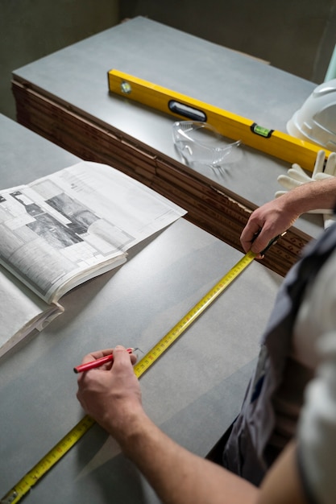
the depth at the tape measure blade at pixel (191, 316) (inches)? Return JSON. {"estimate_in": 43.6}
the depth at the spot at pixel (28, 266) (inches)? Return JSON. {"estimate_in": 43.8}
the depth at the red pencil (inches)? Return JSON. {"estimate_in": 38.8}
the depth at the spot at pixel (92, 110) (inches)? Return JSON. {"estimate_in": 61.7}
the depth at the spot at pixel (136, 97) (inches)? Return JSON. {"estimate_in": 63.6}
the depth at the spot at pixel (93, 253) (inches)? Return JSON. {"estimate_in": 45.8}
